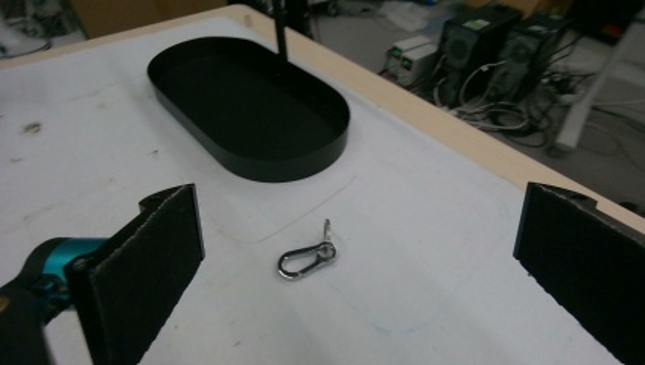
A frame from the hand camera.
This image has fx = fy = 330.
Point <236, 155> has a depth from the camera of 299 mm.
Judging by eye, point <49, 213> is 287 mm from the camera.
The distance from the camera to point <169, 95> is 418 mm.
Judging by eye, the tray at pixel <305, 163> is 305 mm from the camera.
The camera is separated from the clip at pixel <305, 257> by 261 mm.
